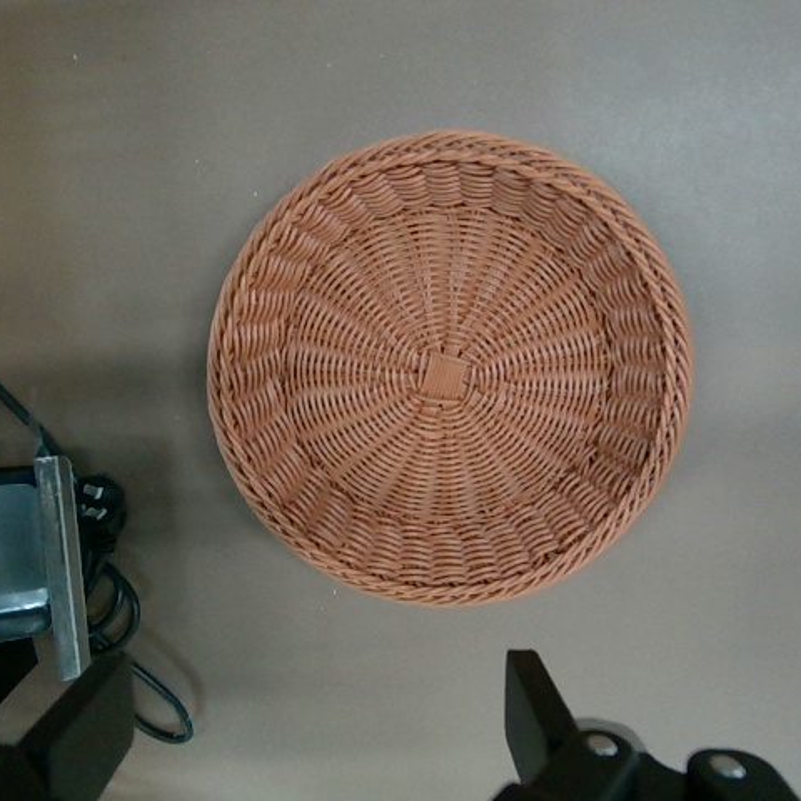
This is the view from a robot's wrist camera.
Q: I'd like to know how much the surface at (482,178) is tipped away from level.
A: 63°
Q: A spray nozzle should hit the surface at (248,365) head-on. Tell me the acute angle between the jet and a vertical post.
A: 58°
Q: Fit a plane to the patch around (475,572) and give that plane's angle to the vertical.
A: 38°
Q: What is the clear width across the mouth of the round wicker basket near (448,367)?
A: 0.273 m
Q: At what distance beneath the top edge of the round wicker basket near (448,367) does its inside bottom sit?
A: 0.045 m
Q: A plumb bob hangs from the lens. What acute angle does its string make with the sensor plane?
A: 76°
